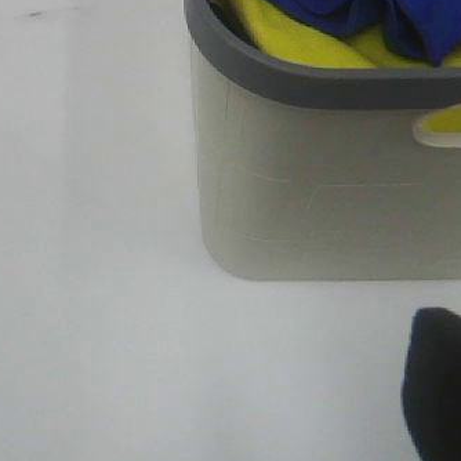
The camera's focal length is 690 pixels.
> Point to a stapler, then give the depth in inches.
can't see any stapler
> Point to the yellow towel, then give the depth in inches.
[300, 37], 15.7 inches
